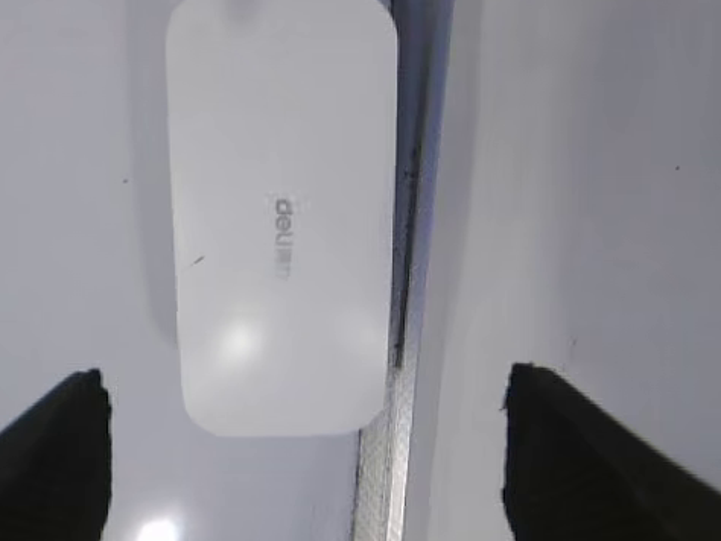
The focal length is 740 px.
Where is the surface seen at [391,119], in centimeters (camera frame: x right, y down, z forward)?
(0.9, -4.3, 21.2)

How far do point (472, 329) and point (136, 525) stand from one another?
13.9 cm

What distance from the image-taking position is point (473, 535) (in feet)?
0.939

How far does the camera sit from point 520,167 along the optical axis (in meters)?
0.247

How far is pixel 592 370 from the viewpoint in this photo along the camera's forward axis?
0.270 m

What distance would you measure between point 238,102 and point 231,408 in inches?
3.68

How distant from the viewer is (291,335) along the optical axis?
0.227 meters

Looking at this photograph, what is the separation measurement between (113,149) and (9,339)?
0.074 metres

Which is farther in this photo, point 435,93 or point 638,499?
point 435,93

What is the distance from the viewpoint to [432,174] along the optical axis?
24.4 cm

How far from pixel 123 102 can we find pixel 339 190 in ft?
0.238

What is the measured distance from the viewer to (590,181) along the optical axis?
250 millimetres

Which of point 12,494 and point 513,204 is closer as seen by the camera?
point 12,494

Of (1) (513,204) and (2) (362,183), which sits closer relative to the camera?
(2) (362,183)

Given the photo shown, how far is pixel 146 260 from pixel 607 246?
15.3 cm

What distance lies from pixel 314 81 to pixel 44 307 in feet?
0.381

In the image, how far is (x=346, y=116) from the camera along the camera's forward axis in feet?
0.692

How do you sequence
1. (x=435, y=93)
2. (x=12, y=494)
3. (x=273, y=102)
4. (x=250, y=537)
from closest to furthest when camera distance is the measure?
(x=12, y=494), (x=273, y=102), (x=435, y=93), (x=250, y=537)

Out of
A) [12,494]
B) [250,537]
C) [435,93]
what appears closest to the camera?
[12,494]

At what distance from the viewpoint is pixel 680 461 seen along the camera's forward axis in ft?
0.930

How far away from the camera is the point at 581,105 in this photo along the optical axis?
0.243 meters

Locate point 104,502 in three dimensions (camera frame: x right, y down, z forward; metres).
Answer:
(-0.039, 0.036, 0.113)

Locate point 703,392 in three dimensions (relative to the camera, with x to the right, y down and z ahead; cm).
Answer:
(12.1, 4.3, 27.6)
